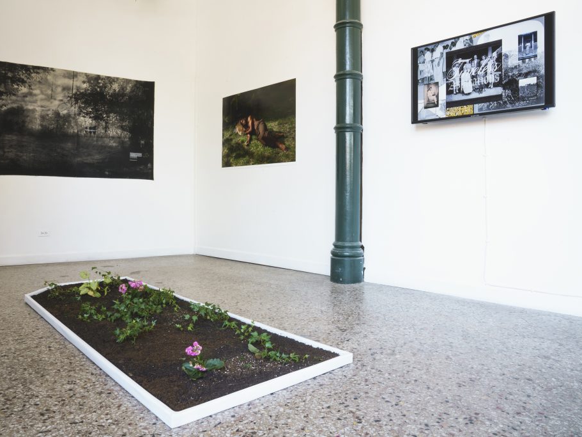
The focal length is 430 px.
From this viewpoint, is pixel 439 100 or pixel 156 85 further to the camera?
pixel 156 85

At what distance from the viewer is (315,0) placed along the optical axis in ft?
15.1

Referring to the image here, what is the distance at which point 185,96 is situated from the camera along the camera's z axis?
6288 millimetres

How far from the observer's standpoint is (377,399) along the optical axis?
163 centimetres

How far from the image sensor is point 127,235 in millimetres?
5824

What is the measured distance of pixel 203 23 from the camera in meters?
6.20

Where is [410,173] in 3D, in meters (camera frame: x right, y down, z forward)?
(1.06, -0.40, 3.84)

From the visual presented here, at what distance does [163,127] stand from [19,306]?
3653 mm

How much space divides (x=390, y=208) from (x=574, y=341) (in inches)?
74.3

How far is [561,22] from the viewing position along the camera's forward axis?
2992 mm

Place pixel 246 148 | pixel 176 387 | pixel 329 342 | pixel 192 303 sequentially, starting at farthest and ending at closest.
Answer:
pixel 246 148
pixel 192 303
pixel 329 342
pixel 176 387

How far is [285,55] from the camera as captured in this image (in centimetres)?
495

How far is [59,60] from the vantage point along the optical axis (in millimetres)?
5309

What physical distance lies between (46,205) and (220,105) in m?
2.56

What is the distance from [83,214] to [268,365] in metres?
4.50

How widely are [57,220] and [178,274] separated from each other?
78.9 inches

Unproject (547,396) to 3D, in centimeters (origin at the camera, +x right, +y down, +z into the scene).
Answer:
(99, 68, 168)

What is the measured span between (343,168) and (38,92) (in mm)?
3933

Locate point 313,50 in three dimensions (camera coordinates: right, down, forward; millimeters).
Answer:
(247, -1809, 4624)

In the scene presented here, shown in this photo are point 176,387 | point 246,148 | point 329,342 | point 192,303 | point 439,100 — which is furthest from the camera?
point 246,148

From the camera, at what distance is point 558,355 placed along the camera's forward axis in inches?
84.3

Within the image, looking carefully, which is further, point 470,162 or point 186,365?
point 470,162
